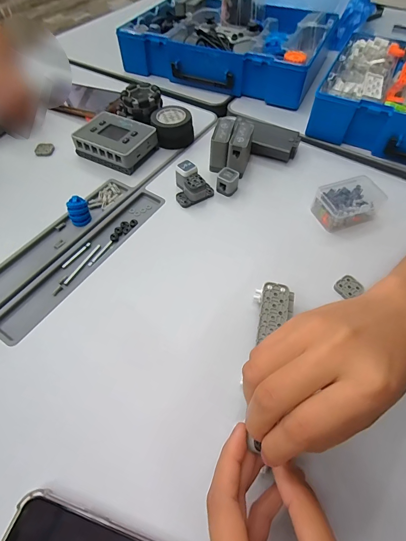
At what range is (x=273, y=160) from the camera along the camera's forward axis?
17.75 inches

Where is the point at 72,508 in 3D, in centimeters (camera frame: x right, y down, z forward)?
(-9.4, 17.1, 22.0)

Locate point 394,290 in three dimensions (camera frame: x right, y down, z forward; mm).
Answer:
(130, 14, 208)

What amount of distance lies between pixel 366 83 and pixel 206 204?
29.9 centimetres

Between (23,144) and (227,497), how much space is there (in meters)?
0.523

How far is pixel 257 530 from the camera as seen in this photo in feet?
0.628

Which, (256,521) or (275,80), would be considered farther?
(275,80)

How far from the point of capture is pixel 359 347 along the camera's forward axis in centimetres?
15.3

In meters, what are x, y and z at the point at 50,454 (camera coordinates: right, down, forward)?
(-0.121, 0.146, 0.243)

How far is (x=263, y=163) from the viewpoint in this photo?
17.70 inches

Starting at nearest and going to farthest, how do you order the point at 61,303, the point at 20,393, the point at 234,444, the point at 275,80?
the point at 234,444
the point at 20,393
the point at 61,303
the point at 275,80

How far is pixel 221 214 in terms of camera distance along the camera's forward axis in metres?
0.399

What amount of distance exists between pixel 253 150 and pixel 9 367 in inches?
16.15

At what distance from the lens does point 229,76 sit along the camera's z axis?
52.9cm

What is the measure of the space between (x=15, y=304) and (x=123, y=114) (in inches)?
13.01

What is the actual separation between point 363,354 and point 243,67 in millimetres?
529

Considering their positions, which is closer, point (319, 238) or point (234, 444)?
point (234, 444)

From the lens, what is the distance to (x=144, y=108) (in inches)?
18.17

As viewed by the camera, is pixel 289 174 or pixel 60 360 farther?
pixel 289 174

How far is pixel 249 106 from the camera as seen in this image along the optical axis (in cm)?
55.0

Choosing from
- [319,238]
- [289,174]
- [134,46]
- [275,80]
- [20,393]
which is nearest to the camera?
[20,393]

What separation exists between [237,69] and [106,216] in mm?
352

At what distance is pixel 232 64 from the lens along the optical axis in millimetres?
517
